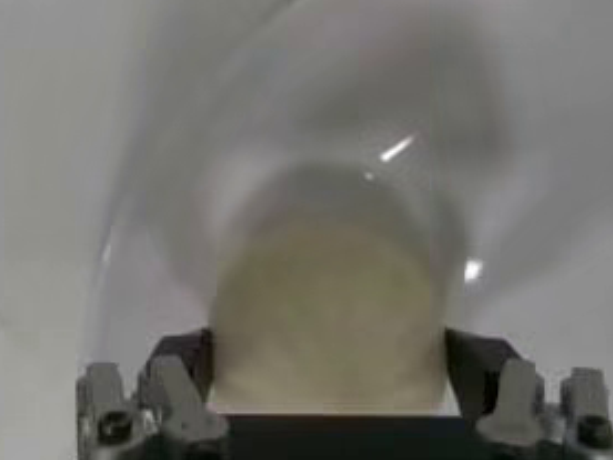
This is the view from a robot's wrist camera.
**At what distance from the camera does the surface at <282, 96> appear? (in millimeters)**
Around 224 mm.

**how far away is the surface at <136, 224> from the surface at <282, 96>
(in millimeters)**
Around 62 mm.

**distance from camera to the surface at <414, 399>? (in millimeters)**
Around 225 mm.

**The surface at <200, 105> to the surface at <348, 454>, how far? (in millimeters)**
Around 114 mm.

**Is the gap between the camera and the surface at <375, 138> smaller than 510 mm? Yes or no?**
Yes.

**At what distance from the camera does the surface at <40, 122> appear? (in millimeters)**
Around 248 mm.

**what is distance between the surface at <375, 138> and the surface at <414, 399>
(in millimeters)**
Around 82 mm.

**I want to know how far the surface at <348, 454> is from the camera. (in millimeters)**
Around 159 mm.

